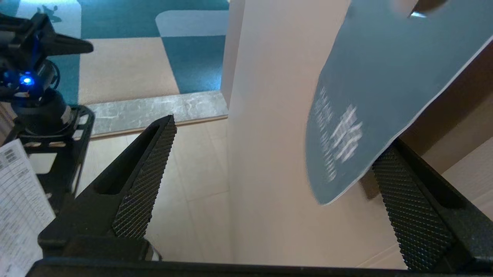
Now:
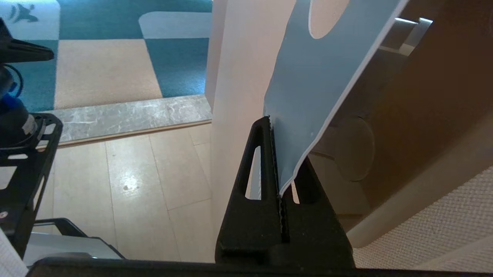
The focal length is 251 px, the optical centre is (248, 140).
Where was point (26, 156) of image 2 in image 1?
[64, 144]
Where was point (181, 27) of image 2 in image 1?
[197, 24]
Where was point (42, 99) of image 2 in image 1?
[67, 96]
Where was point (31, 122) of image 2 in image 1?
[68, 112]
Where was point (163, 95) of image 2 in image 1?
[180, 91]
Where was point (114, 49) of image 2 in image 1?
[133, 47]
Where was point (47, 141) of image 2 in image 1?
[81, 131]
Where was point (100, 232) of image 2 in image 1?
hidden
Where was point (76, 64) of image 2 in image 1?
[98, 62]
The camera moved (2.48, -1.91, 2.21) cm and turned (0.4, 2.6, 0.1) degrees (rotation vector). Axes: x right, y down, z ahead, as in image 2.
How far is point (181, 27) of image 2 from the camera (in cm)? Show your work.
Same point in image 1: (197, 24)
Lens distortion: small
Without the rotation = (197, 24) rotated by (-0.4, -2.6, -0.1) degrees = (185, 25)
Shift in x = 185 − 181 = 4 px, too small to triangulate
Depth by eye ≈ 222.0 cm
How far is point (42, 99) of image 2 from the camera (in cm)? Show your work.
Same point in image 1: (67, 96)
Lens distortion: small
Without the rotation = (67, 96) rotated by (-0.4, -2.6, -0.1) degrees = (49, 97)
Shift in x = 49 − 42 = 7 px, too small to triangulate
Depth by eye ≈ 140.3 cm
